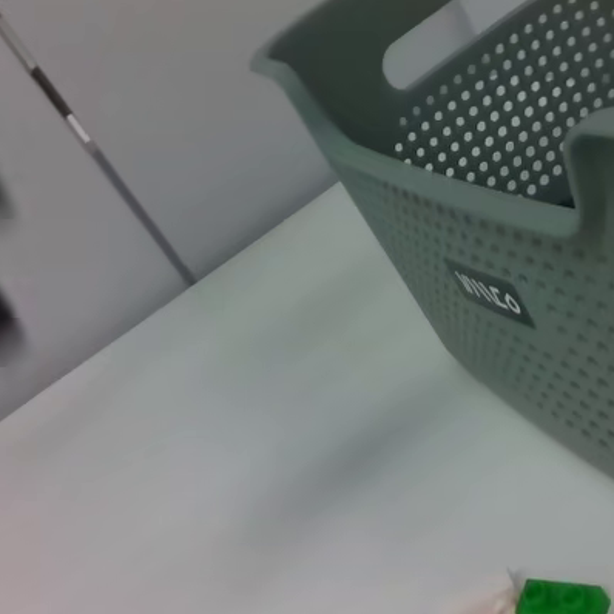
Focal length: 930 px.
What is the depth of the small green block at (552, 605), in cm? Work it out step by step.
True size ≈ 3.3 cm
Endpoints: (518, 601), (607, 612)
Apparent size = sqrt((607 - 518)^2 + (612 - 601)^2) = 90 px
Distance = focal length * true size / apparent size = 930 * 3.3 / 90 = 34.1 cm
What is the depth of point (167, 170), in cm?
77.6
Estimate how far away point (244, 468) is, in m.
0.535
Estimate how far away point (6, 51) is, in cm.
69.7
